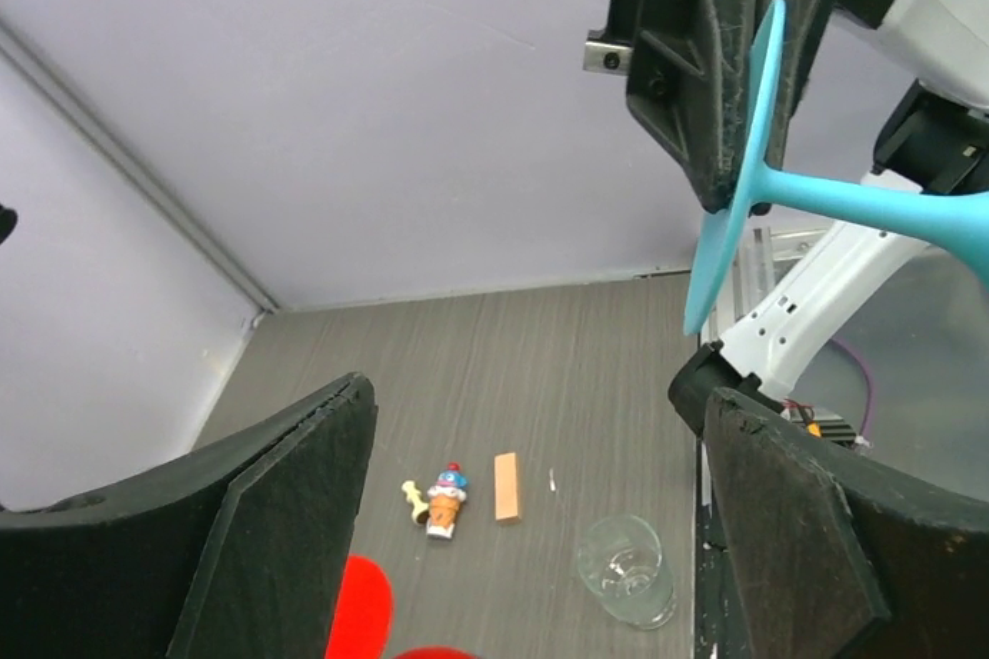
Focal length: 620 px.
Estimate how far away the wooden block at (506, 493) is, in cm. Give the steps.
Actual size ≈ 7.6 cm
Edge pixels: (505, 453), (508, 522)
Size in pixels = √((508 − 505)² + (522 − 453)²) = 69 px
Depth = focal length × actual size / size in pixels = 620 × 7.6 / 69 = 68.3 cm
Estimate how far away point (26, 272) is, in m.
0.718
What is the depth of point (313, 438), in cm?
10.8
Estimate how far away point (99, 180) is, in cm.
80.6
